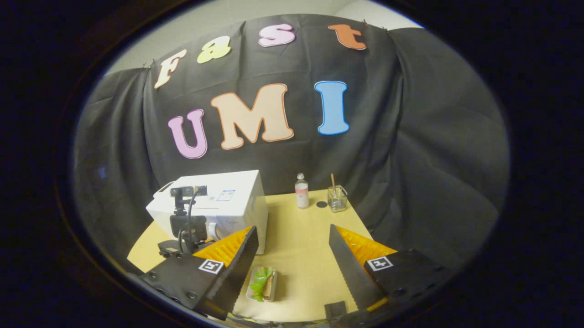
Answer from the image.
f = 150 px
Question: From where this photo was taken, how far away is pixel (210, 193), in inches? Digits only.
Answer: 17

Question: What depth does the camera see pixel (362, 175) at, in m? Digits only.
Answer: 0.76

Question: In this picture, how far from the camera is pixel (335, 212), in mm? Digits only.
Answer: 620

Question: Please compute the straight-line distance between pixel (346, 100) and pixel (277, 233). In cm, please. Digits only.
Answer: 74

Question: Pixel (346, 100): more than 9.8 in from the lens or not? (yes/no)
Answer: yes

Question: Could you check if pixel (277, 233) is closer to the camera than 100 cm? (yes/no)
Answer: yes

